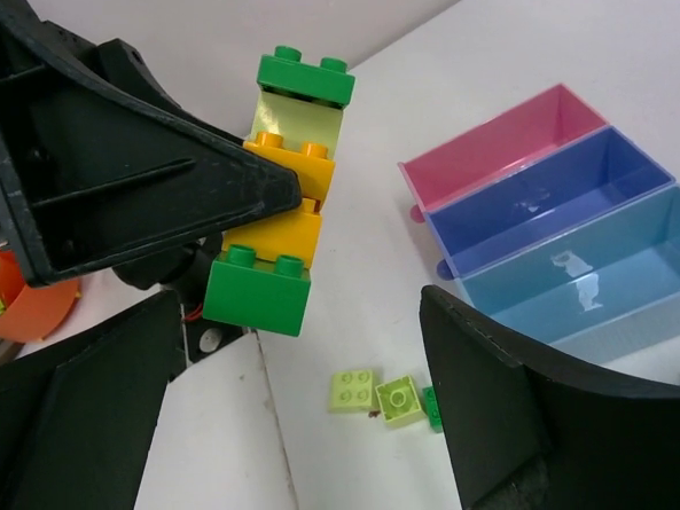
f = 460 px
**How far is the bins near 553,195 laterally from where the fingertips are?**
Right by 22.1 cm

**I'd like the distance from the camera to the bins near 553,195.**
40.6 cm

